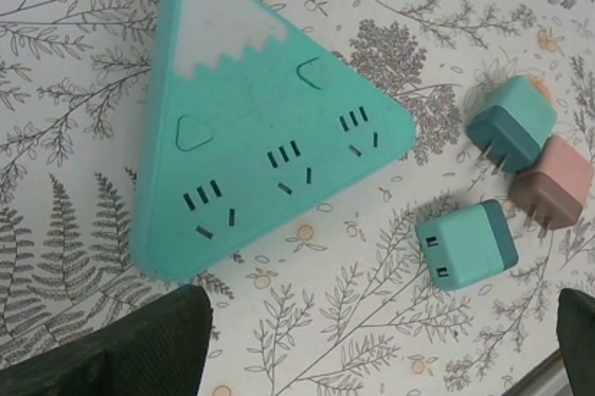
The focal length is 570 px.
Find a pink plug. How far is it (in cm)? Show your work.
Position in the image: (549, 190)
Edge pixels: (525, 222), (583, 157)
Span in the image = sqrt((583 - 525)^2 + (222 - 157)^2) = 87 px
True span: about 5.4 cm
Depth = focal length * true span / span in the image = 570 * 5.4 / 87 = 35.4 cm
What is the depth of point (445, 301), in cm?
32.7
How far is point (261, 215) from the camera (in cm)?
25.1
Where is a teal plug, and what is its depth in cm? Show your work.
Position in the image: (466, 244)
Edge pixels: (427, 260), (508, 231)
Span in the image = sqrt((508 - 427)^2 + (260 - 231)^2) = 86 px
True span: about 4.9 cm
Depth = focal length * true span / span in the image = 570 * 4.9 / 86 = 32.5 cm
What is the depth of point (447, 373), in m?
0.32
